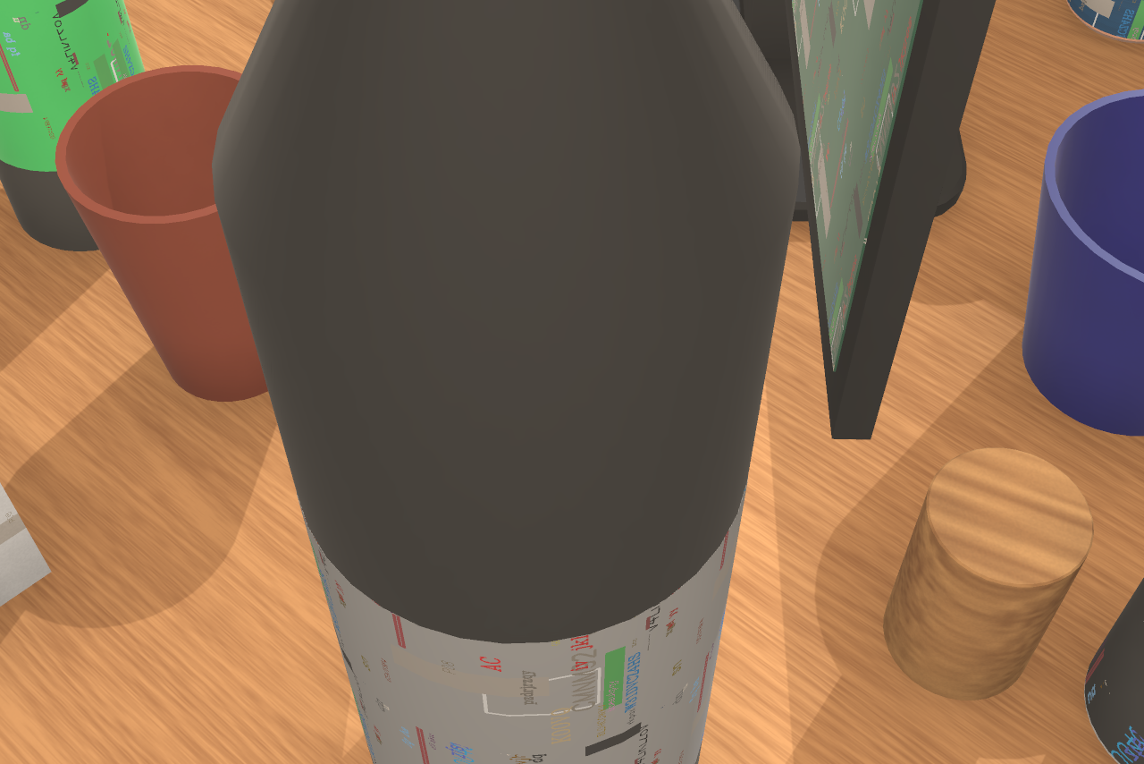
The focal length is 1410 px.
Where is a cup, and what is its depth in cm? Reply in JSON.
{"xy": [172, 258], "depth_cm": 40.6}
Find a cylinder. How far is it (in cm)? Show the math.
Location: (985, 572)
Edge pixels: (910, 537), (1057, 610)
Size in pixels = sqrt((1057 - 910)^2 + (610 - 537)^2) = 164 px
True size ≈ 4.1 cm
Depth = focal length * true size / size in pixels = 1410 * 4.1 / 164 = 35.2 cm
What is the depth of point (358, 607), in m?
0.261
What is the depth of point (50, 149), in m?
0.477
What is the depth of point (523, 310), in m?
0.183
